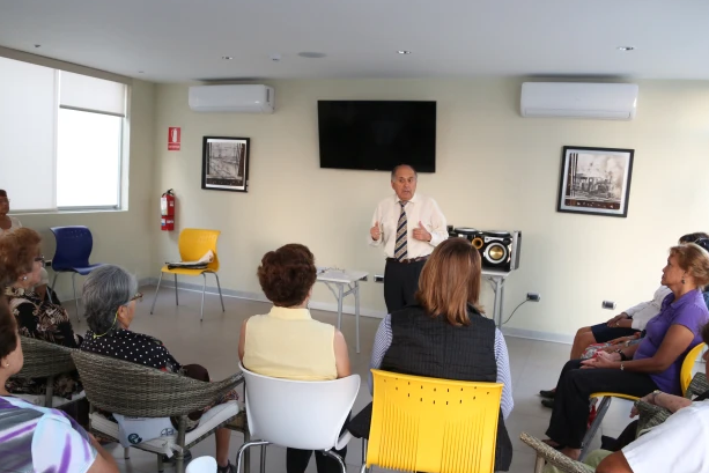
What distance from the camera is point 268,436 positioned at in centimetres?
241

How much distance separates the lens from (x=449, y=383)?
2.12 meters

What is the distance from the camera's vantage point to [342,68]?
645cm

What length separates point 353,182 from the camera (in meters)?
7.16

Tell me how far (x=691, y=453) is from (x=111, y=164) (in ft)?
24.3

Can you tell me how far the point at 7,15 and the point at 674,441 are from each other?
5311mm

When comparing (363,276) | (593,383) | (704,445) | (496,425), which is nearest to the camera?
(704,445)

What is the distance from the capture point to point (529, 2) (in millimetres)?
3896

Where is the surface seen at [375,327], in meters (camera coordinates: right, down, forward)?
(0.22, 1.00, 6.65)

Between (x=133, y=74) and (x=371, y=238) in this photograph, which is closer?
(x=371, y=238)

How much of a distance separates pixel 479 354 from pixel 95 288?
1567mm

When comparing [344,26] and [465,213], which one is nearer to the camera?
[344,26]

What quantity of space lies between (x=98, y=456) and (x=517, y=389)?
381cm

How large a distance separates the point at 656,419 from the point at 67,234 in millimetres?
6020

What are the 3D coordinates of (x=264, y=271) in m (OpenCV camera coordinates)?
(-0.38, 0.15, 2.57)

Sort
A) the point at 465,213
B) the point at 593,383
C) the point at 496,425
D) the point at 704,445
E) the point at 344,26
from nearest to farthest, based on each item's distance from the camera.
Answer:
1. the point at 704,445
2. the point at 496,425
3. the point at 593,383
4. the point at 344,26
5. the point at 465,213

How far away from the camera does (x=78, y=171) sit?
721 centimetres

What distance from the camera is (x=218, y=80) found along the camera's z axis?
7627mm

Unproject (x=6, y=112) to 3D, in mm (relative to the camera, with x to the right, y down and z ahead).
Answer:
(-3625, -1288, 6238)

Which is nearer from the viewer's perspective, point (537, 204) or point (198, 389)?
point (198, 389)

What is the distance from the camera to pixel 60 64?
6685 mm

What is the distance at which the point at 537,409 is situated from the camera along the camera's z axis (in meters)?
4.36

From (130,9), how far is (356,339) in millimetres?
3439
